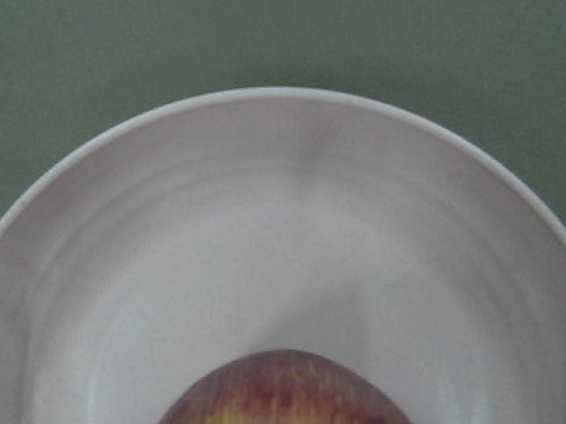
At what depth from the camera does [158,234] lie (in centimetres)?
18.2

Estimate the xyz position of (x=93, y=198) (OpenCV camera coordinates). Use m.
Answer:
(-0.057, -0.004, 0.172)

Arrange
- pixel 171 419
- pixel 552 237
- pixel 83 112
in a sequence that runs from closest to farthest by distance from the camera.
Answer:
pixel 171 419
pixel 552 237
pixel 83 112

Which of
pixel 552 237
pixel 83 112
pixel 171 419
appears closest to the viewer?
pixel 171 419

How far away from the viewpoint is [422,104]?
19.1 centimetres

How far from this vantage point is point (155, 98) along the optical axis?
0.623 feet

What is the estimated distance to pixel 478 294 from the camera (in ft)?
0.591

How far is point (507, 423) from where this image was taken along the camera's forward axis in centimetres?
18.0

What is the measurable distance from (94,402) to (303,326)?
71 mm

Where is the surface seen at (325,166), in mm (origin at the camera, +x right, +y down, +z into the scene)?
(13, -14, 178)

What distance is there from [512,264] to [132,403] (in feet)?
0.407

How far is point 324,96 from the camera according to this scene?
0.162m

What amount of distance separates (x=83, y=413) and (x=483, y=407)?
0.125 meters

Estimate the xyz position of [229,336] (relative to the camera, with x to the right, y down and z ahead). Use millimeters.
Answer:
(-17, 40, 182)

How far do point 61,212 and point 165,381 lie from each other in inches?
2.46

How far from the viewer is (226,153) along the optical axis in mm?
175

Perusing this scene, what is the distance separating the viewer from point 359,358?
18.3 cm

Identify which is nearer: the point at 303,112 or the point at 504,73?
the point at 303,112

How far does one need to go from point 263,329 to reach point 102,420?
0.060 m

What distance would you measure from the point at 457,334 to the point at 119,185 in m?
0.114

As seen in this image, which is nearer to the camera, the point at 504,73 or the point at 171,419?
the point at 171,419

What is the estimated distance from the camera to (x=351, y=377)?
5.81 inches
